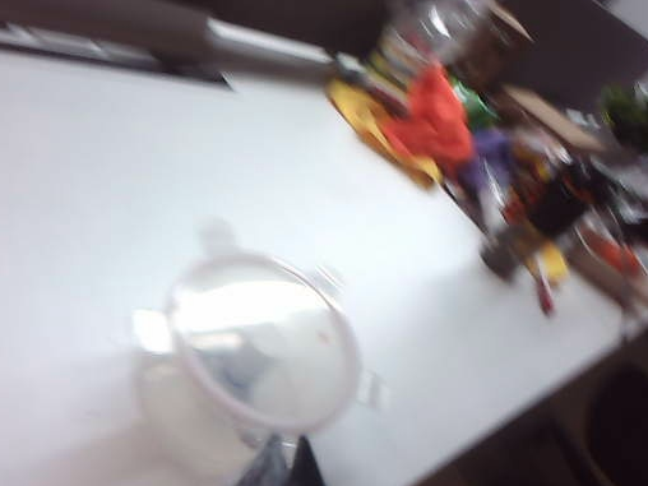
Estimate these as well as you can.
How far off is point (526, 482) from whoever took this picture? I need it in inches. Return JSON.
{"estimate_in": 69.0}
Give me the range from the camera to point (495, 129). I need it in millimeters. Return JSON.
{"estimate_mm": 1058}
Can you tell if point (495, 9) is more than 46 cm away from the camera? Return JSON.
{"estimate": true}
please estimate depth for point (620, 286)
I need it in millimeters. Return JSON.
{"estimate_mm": 1062}
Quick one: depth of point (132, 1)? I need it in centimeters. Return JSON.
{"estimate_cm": 73.3}
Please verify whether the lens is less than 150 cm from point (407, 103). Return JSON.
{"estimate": true}
